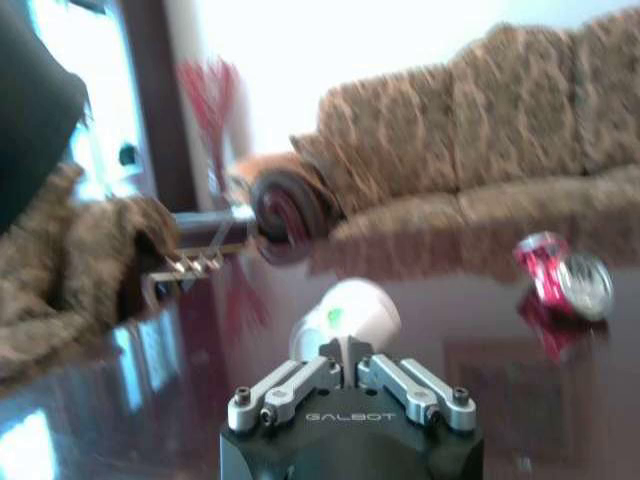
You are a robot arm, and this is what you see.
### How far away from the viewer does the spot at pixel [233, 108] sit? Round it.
237cm

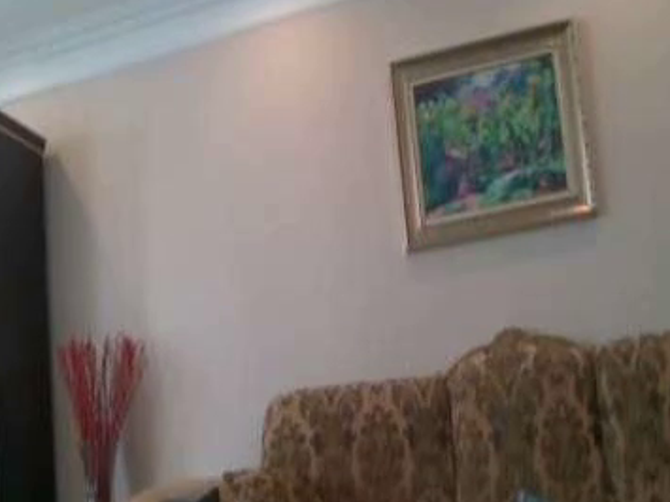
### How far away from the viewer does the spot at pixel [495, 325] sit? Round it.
258cm

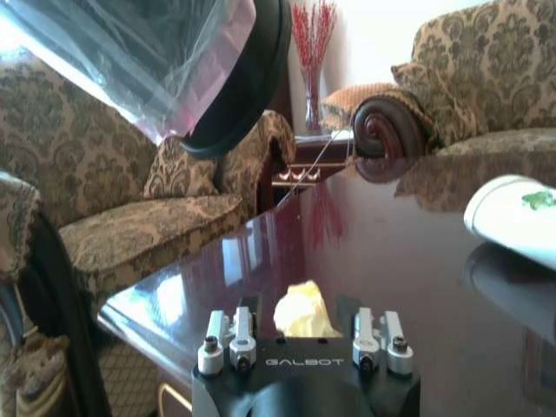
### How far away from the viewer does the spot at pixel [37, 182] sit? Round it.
102cm

